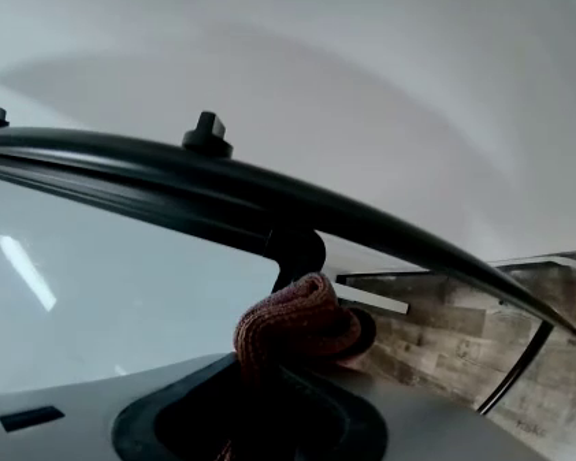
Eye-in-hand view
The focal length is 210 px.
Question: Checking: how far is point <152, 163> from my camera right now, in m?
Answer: 0.089 metres

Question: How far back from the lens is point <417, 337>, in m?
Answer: 0.818 metres

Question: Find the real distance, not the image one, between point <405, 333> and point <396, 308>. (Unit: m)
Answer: 0.131 metres

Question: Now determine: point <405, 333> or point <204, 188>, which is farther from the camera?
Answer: point <405, 333>

